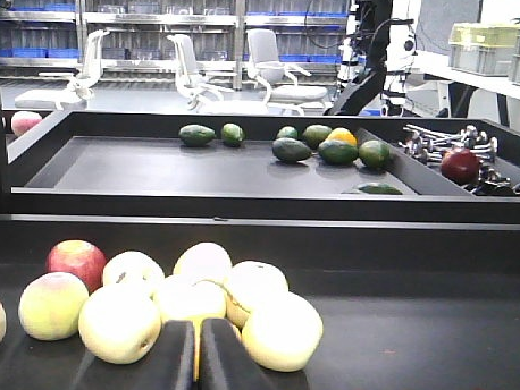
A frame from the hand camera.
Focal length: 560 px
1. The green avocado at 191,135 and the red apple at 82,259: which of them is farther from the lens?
green avocado
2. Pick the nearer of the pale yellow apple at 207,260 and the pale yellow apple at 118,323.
pale yellow apple at 118,323
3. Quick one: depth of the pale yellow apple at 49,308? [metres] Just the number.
0.621
